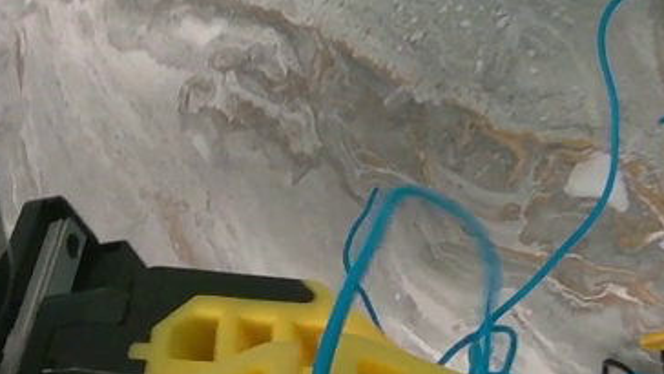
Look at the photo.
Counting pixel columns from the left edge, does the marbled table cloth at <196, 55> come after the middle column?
No

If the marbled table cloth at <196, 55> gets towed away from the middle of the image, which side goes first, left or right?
Left

